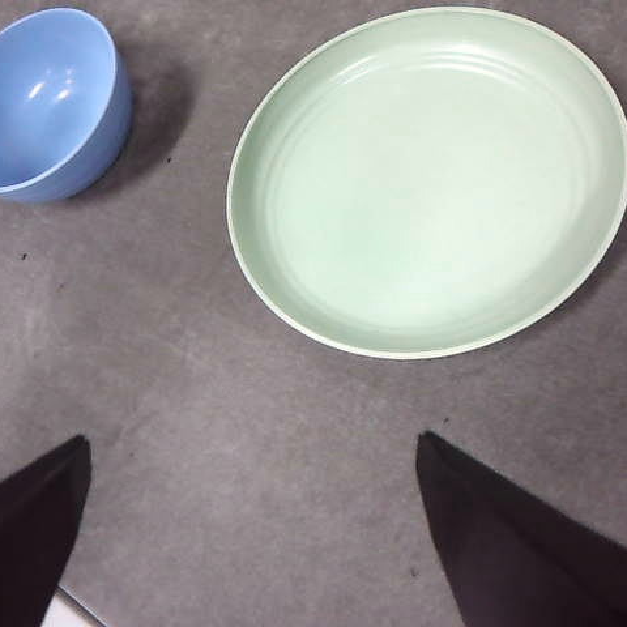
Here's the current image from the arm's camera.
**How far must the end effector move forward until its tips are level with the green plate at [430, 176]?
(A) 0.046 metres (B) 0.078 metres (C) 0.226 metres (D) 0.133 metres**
(C) 0.226 metres

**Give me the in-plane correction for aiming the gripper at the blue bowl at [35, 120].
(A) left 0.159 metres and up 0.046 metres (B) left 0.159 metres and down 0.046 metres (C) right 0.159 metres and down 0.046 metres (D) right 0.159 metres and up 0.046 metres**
(A) left 0.159 metres and up 0.046 metres

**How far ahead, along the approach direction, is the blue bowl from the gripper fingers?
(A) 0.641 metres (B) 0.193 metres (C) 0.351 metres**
(C) 0.351 metres

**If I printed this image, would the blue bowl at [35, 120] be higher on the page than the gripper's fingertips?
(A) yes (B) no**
(A) yes

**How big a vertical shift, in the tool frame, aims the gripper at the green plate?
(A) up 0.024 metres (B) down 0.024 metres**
(A) up 0.024 metres

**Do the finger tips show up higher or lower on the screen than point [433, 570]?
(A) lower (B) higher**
(B) higher

